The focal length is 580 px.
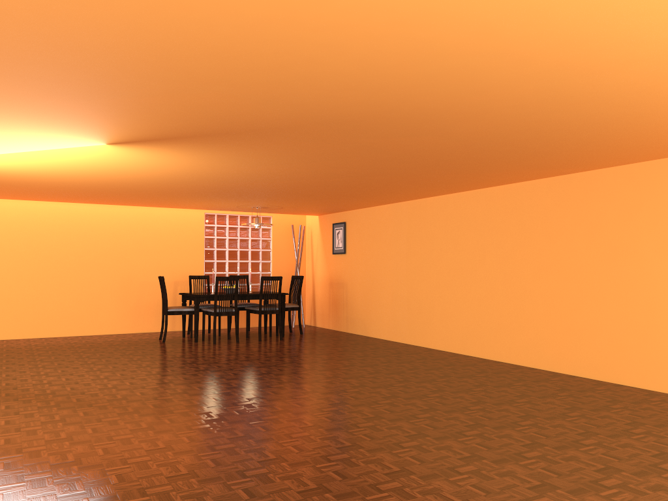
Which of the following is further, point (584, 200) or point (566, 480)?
point (584, 200)

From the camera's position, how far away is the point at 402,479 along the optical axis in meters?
2.47

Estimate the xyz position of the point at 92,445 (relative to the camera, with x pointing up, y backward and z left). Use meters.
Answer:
(-0.99, -2.93, 1.23)

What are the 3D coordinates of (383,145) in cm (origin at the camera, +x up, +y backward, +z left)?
(69, -384, -33)

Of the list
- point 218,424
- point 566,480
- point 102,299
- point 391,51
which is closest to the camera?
point 391,51

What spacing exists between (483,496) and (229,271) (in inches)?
268

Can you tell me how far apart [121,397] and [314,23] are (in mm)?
3082

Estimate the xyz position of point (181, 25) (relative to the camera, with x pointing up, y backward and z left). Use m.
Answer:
(0.76, -1.94, 0.51)

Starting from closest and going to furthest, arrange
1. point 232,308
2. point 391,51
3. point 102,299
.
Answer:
1. point 391,51
2. point 232,308
3. point 102,299

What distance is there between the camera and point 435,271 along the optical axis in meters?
6.49

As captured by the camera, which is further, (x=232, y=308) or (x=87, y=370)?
(x=232, y=308)

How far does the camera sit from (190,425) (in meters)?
3.32

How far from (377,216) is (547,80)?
505cm

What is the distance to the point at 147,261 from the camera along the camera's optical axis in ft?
26.5

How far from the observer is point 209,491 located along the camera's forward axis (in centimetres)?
233

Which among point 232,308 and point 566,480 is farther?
point 232,308

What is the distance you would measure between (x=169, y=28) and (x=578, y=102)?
6.40 feet

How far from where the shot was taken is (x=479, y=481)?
8.02 feet

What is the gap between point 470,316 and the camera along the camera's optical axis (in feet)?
19.6

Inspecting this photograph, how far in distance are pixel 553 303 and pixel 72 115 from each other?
13.3ft

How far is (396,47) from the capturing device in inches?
83.9

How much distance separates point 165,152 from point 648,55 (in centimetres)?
303

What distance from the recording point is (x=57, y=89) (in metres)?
2.65
